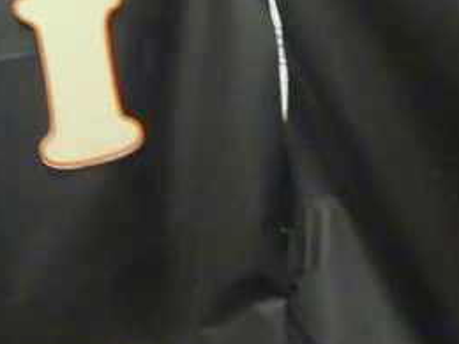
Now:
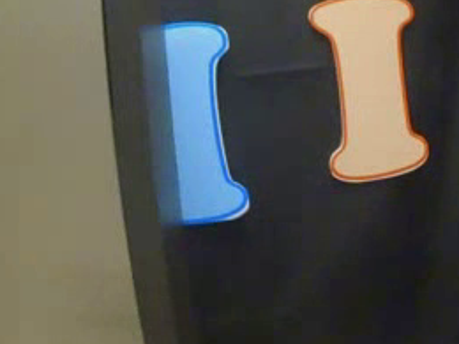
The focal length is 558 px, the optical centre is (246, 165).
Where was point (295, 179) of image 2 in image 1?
[10, 169]
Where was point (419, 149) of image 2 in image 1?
[132, 132]
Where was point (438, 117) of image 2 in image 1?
[157, 101]
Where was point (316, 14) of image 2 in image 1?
[20, 5]
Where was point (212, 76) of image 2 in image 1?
out of view
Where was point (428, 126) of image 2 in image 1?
[143, 109]
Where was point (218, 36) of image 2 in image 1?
out of view
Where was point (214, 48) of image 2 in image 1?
out of view
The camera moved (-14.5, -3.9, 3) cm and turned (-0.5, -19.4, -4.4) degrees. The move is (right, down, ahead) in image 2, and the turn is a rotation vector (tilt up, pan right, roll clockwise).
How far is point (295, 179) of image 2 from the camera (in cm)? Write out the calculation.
In image 1: (10, 169)
Lens distortion: too large to triangulate
Depth ≈ 77.3 cm
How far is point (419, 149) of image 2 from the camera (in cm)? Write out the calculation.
In image 1: (132, 132)
Lens distortion: too large to triangulate
Depth ≈ 81.8 cm
